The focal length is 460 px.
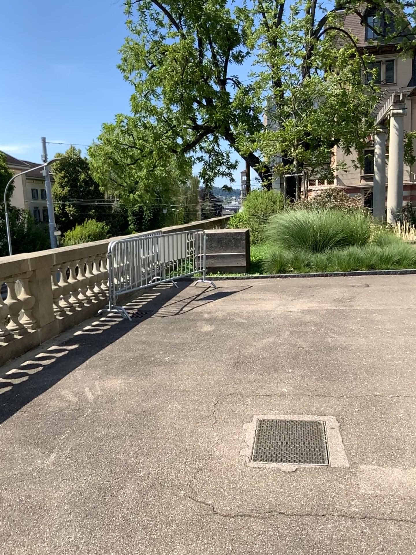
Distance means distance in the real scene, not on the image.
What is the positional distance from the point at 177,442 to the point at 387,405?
1.51 m

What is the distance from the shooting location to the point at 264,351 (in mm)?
4766

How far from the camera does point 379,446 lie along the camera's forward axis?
2.75 m

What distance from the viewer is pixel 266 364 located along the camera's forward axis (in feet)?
14.3

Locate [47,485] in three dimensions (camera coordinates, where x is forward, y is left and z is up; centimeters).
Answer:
(262, 91, -122)

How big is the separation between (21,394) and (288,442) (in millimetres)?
2379

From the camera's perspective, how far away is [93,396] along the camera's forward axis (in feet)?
12.7

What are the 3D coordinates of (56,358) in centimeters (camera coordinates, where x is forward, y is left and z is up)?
(496, 162, -93)

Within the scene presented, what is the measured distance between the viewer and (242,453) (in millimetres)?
2801

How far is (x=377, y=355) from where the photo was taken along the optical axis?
14.2 feet

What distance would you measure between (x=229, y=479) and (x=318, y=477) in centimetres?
48

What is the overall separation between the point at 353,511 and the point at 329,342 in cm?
274

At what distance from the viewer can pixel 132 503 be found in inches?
94.8

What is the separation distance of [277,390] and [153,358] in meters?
1.59

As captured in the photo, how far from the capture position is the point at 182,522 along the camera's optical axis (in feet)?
7.29

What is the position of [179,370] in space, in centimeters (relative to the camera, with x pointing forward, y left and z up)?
(437, 26, -94)

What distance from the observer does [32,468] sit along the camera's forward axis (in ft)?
9.28
